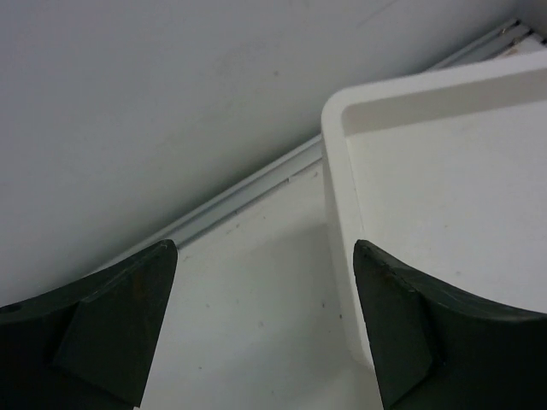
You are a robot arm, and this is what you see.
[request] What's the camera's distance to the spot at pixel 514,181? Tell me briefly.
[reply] About 233 millimeters.
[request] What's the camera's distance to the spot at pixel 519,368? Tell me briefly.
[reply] About 53 millimeters.
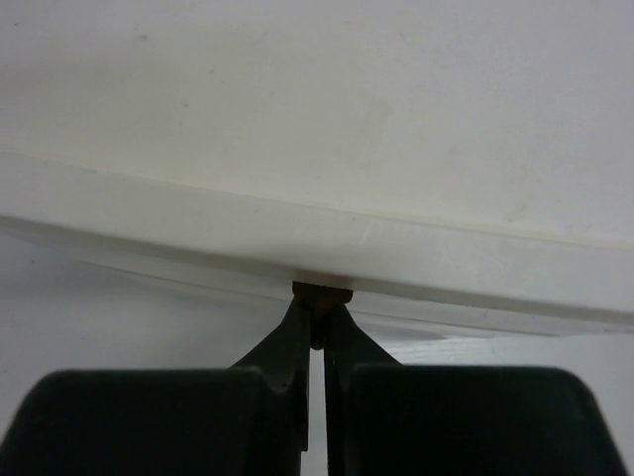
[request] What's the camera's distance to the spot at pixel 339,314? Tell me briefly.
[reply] About 117 millimeters.
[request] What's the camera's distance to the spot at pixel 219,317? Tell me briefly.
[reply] About 324 millimeters.
